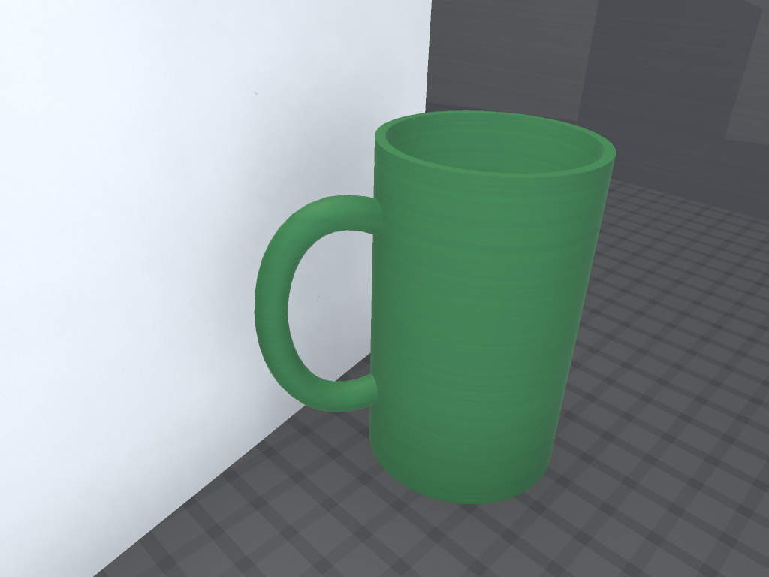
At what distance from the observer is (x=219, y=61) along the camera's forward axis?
15.6cm

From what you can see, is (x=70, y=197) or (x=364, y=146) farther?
(x=364, y=146)

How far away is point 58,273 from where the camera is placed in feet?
0.448

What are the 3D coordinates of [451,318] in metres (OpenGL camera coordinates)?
(0.018, -0.008, -0.166)

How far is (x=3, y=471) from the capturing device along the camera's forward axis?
0.139 m

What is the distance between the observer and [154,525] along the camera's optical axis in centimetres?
18.7

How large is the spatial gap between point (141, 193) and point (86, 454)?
6.8 centimetres

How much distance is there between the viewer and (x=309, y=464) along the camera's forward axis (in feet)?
0.693

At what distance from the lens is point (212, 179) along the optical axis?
165 mm

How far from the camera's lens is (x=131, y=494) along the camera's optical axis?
0.573 feet

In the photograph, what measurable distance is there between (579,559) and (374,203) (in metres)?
0.120

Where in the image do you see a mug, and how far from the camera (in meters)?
(457,294), 0.162 meters

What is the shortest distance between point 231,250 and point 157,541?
0.089 m

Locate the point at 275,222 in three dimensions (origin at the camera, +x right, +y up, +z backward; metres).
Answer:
(-0.034, 0.021, -0.192)

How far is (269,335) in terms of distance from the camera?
0.179 meters

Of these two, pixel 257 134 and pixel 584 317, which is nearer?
pixel 257 134

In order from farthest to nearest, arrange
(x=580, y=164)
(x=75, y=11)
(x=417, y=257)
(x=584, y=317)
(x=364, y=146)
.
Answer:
1. (x=584, y=317)
2. (x=364, y=146)
3. (x=580, y=164)
4. (x=417, y=257)
5. (x=75, y=11)

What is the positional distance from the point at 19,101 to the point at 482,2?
53.6cm
